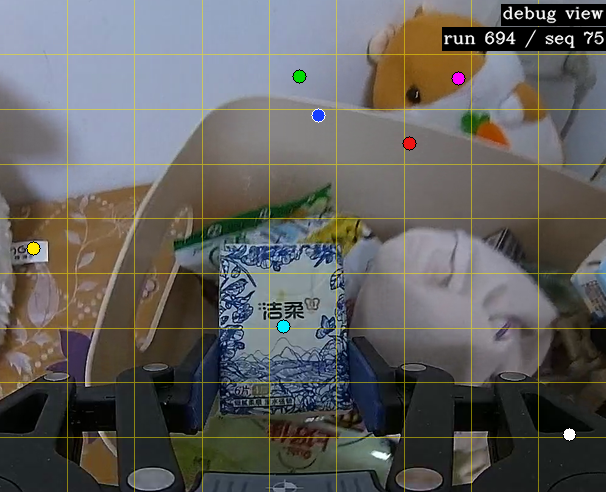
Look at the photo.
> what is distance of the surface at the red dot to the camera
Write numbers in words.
ten inches
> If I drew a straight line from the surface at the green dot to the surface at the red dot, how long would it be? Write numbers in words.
four inches
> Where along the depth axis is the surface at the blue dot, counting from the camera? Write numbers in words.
ten inches
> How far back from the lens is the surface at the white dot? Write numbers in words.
three inches
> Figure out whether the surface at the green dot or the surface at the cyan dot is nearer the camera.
the surface at the cyan dot
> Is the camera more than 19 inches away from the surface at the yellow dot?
no
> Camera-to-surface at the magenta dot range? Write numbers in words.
eleven inches
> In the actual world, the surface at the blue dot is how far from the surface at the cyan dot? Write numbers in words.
six inches
